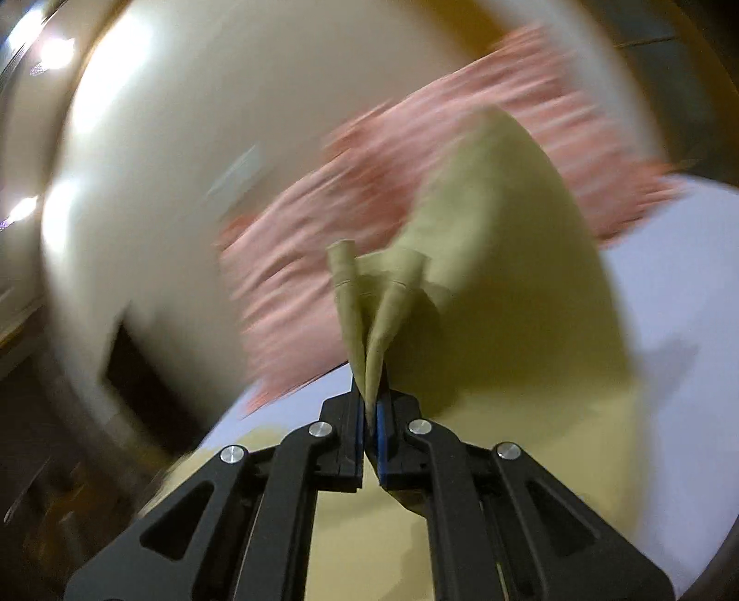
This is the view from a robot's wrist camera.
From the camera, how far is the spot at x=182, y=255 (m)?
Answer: Around 0.806 meters
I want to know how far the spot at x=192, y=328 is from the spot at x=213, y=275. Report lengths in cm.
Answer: Around 28.2 centimeters
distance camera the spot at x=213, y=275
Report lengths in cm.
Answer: Around 79.8 centimeters
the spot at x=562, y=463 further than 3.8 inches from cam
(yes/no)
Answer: Yes
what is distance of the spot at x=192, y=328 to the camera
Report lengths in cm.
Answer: Around 92.5 centimeters
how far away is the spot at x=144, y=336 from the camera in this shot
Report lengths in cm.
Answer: Around 102.5 centimeters
